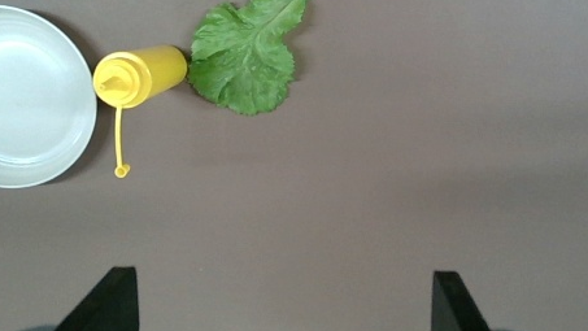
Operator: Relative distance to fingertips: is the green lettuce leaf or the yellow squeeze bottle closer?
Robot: The yellow squeeze bottle.
